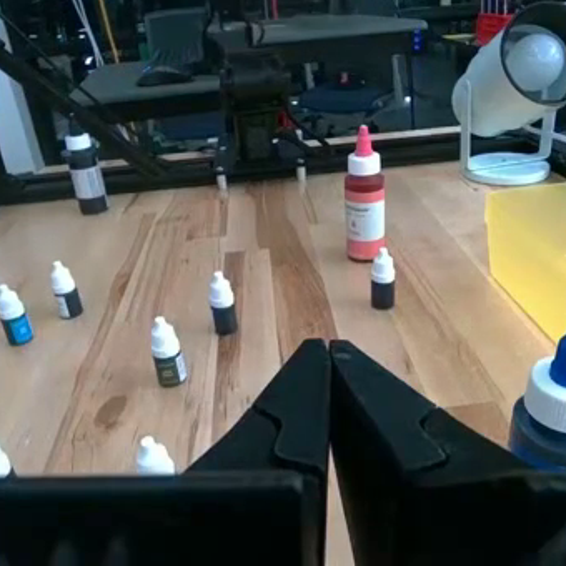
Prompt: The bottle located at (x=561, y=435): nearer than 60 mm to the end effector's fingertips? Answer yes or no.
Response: No

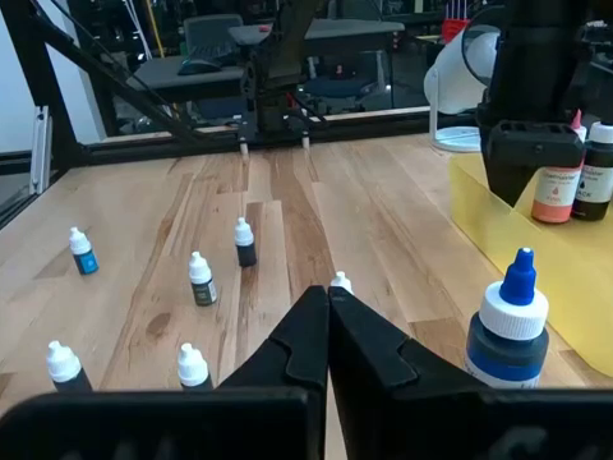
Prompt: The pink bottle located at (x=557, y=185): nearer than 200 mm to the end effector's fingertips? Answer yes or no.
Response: No

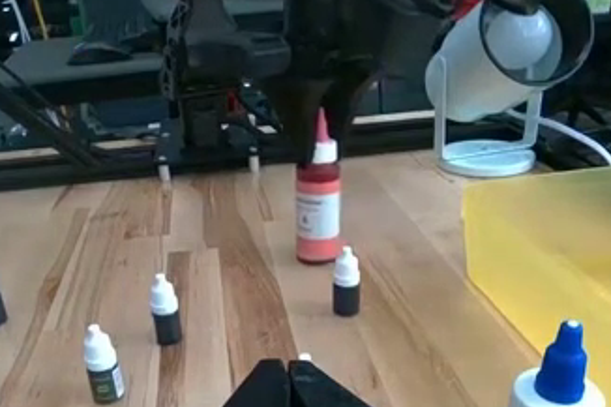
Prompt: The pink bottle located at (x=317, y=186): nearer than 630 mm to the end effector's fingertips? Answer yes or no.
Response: Yes

